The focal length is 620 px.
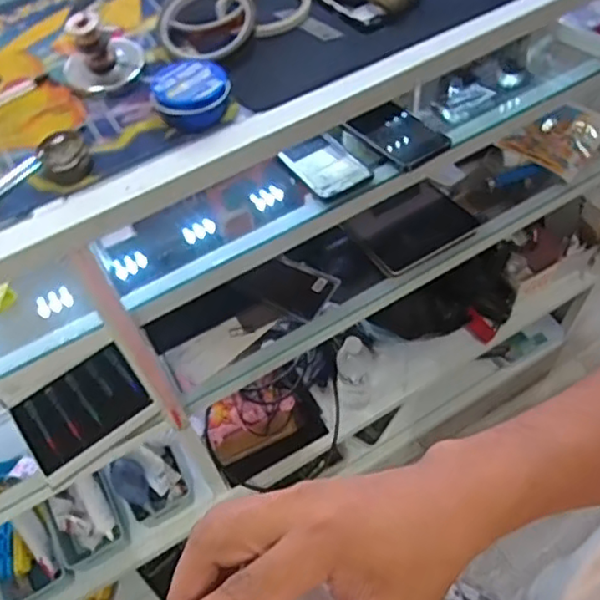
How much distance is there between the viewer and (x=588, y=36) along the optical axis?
2.733 feet

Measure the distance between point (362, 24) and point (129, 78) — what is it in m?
0.22

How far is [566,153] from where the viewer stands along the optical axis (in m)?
1.07

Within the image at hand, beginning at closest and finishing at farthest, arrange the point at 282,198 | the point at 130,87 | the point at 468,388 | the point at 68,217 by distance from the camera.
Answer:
the point at 68,217 < the point at 130,87 < the point at 282,198 < the point at 468,388

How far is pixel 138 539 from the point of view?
41.36 inches

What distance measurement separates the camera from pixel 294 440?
3.753 ft

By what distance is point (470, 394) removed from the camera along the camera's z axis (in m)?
1.50

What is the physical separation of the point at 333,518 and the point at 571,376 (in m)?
1.40

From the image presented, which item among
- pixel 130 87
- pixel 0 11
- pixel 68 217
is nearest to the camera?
pixel 68 217

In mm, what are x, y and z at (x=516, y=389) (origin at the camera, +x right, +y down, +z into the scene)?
(522, 216, 1496)

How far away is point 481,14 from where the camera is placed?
1.907 feet

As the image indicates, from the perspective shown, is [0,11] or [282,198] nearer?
[0,11]

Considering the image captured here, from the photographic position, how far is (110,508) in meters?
1.03

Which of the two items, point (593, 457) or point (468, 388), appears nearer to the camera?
point (593, 457)

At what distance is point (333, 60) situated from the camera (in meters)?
0.58

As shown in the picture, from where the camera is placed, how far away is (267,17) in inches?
23.49

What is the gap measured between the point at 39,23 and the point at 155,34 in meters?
0.12

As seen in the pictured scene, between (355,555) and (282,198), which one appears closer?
(355,555)

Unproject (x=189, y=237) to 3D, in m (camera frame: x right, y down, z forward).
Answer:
(-0.186, -0.104, 1.042)

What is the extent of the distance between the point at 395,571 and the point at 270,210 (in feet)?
2.82

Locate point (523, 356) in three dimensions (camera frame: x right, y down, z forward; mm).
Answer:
(533, 134, 1482)

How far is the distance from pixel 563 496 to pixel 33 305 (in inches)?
33.52

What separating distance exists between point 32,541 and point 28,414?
0.29 metres
